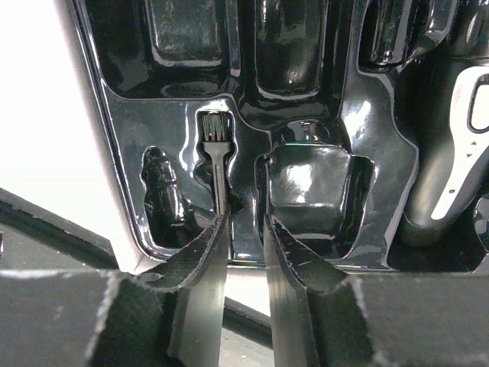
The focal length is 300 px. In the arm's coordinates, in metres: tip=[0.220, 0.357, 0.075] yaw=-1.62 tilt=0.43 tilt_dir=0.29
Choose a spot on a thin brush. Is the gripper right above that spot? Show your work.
Thin brush: pixel (215, 122)
Where the gripper would land: (249, 205)
Error right in the picture: about -0.015 m
Error up in the picture: about 0.045 m
Picture right, in the arm's axes = (cos(yaw), sin(yaw)) = (cos(-1.62), sin(-1.62)) = (-0.049, -0.999)
Picture up, in the arm's axes = (-sin(yaw), cos(yaw)) = (0.999, -0.049)
Move = error right * picture right + error up * picture up = -0.015 * (-0.049, -0.999) + 0.045 * (0.999, -0.049) = (0.046, 0.013) m
Target = tip + move = (0.220, 0.357) + (0.046, 0.013) = (0.266, 0.370) m
Distance to move = sqrt(0.046^2 + 0.013^2) = 0.048 m
Lined up (within 0.02 m)? 0.048 >= 0.02, so no
